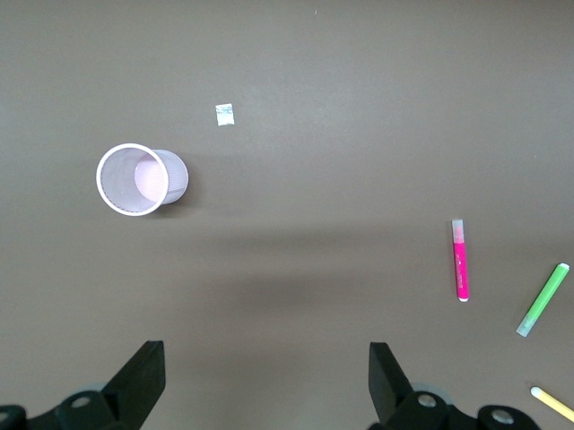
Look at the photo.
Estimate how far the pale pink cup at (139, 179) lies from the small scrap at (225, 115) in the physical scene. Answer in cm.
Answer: 16.3 centimetres
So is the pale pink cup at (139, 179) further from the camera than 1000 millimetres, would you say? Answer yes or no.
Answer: no
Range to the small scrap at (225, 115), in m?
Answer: 0.513 metres
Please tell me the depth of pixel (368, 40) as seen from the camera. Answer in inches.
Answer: 19.5 inches
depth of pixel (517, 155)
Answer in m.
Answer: 0.519 metres
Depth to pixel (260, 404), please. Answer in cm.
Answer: 58.9 centimetres
